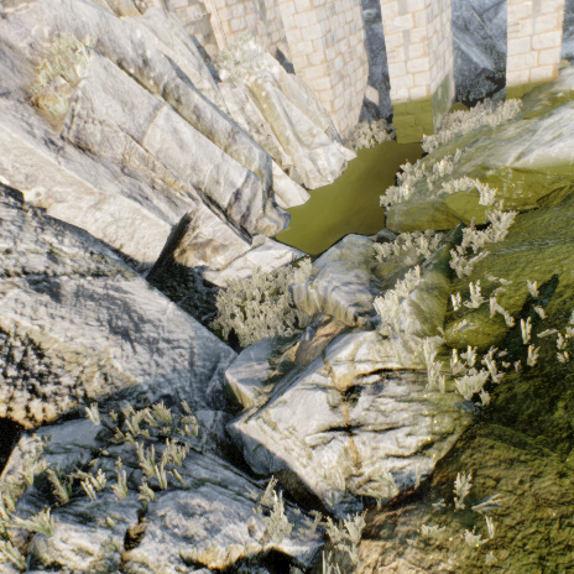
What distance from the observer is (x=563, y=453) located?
3.57m

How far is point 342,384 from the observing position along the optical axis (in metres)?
4.88

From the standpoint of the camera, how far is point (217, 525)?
12.8ft

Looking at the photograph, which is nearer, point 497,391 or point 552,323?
point 497,391

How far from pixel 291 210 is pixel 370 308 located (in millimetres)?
5484

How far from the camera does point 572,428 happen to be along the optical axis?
11.9 ft

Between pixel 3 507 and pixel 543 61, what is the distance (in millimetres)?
12810

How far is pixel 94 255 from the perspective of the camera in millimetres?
6508

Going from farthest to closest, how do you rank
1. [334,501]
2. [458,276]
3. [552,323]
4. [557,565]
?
[458,276]
[552,323]
[334,501]
[557,565]

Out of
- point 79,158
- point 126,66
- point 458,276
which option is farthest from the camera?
point 126,66

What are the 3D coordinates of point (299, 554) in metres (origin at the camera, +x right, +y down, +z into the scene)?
(0.12, 2.53, 4.01)

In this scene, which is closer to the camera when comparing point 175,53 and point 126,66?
point 126,66

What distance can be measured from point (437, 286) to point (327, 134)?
830 centimetres

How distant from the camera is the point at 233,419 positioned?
556 centimetres

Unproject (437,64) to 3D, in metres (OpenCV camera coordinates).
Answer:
(4.49, -6.66, 11.30)

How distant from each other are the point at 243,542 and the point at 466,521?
2004mm

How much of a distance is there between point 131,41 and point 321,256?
5.91 meters

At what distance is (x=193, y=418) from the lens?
5.08 m

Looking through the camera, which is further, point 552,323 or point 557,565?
point 552,323

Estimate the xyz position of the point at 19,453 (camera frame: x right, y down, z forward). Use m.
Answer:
(-2.91, 1.78, 4.46)

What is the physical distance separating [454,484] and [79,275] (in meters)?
5.70

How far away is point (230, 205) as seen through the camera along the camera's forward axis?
29.0 ft

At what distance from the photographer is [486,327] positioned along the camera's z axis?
5.05m
